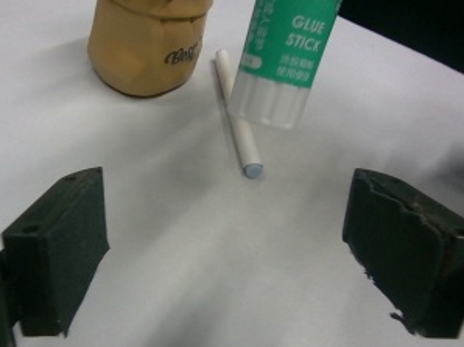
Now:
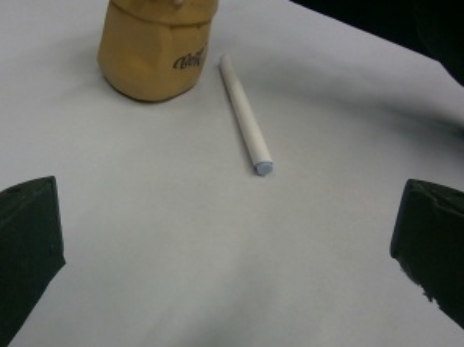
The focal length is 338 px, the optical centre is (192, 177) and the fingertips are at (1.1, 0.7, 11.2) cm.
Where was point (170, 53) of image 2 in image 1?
[161, 47]
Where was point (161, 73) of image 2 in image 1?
[151, 68]
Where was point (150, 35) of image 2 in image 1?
[140, 27]
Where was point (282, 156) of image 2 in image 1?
[272, 158]
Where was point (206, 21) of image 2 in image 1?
[200, 14]
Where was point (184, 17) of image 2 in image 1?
[176, 11]
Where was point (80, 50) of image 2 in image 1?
[67, 40]
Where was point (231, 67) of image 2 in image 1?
[227, 63]
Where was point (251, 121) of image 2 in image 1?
[242, 122]
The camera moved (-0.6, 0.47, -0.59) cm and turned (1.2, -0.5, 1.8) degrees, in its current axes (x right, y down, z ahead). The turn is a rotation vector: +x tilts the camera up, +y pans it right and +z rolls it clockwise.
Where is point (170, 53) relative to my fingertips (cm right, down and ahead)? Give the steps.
Same point in image 1: (161, 47)
Lens distortion: small
Without the rotation = (161, 47) rotated by (-1.2, 0.5, -1.8) degrees = (160, 56)
Parallax in x = 160 - 170 = -10 px
Pixels from centre = 160 - 192 = -32 px
Depth = (focal length · move right - pixels from centre · move ahead) / parallax = (338 · (-0.6) - (-32) · (-0.59)) / (-10) = (-202.8 - 18.88) / (-10) = -221.68 / (-10) = 22.2 cm
Right of the camera = (x - centre x) · depth / focal length = (170 - 192) · 22.2 / 338 = -1.4 cm
Down from the camera = (y - centre y) · depth / focal length = (53 - 177) · 22.2 / 338 = -8.1 cm
From the fingertips = (right, down, depth) - fingertips = (-1.4, -8.1, 22.2) - (1.1, 0.7, 11.2) = (-2.5, -8.8, 11.0) cm
Would closing now pinch that exact spot? no
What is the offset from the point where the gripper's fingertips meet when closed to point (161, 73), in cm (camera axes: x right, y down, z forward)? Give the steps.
Same point in image 1: (151, 68)
Lens distortion: small
Without the rotation = (151, 68) rotated by (-1.2, 0.5, -1.8) degrees = (151, 77)
Parallax in x = 151 - 161 = -10 px
Pixels from centre = 151 - 192 = -41 px
Depth = (focal length · move right - pixels from centre · move ahead) / parallax = (338 · (-0.6) - (-41) · (-0.59)) / (-10) = (-202.8 - 24.19) / (-10) = -226.99 / (-10) = 22.7 cm
Right of the camera = (x - centre x) · depth / focal length = (161 - 192) · 22.7 / 338 = -2.1 cm
Down from the camera = (y - centre y) · depth / focal length = (73 - 177) · 22.7 / 338 = -7.0 cm
From the fingertips = (right, down, depth) - fingertips = (-2.1, -7.0, 22.7) - (1.1, 0.7, 11.2) = (-3.2, -7.7, 11.5) cm
Would closing now pinch that exact spot? no
